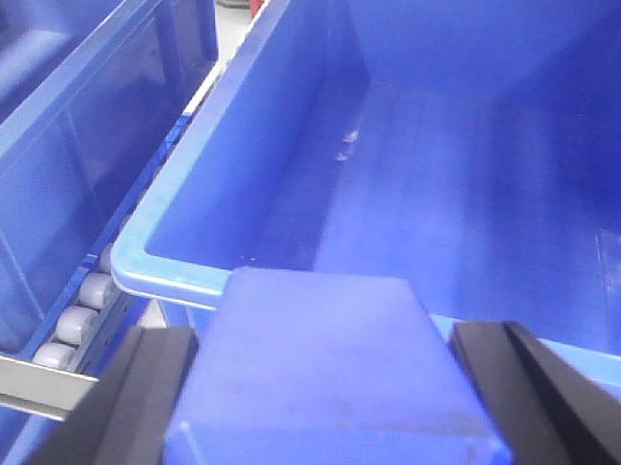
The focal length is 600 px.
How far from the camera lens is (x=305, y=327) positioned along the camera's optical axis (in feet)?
0.298

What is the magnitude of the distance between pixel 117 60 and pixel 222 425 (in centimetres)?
48.7

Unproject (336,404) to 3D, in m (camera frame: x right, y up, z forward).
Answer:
(0.003, -0.021, 0.073)

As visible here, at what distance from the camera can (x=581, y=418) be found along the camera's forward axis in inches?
3.04

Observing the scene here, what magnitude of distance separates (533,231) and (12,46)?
67.0 cm

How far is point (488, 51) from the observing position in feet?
2.139

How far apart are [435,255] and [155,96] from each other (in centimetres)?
31.3

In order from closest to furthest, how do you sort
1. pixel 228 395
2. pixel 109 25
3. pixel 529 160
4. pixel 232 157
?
pixel 228 395, pixel 232 157, pixel 109 25, pixel 529 160

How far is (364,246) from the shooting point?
0.540 m

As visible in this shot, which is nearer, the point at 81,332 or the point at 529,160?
the point at 81,332

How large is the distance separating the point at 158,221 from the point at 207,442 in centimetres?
28.3

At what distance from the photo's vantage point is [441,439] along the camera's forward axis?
6.7cm

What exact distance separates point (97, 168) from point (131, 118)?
0.068 metres

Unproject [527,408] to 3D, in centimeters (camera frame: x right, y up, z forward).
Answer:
(3.1, -2.5, 8.5)

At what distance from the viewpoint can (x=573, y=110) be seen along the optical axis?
0.667 m

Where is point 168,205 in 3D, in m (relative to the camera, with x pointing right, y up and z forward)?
(-0.082, 0.016, 0.347)

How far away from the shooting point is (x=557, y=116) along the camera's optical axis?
0.673m

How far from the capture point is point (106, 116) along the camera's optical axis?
0.503m

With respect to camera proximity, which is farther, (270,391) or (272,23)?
(272,23)

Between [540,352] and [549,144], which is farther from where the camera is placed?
[549,144]

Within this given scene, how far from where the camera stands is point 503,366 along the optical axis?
0.314 ft

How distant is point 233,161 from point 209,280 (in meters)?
0.154

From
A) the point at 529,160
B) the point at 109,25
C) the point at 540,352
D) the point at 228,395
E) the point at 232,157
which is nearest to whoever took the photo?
the point at 228,395
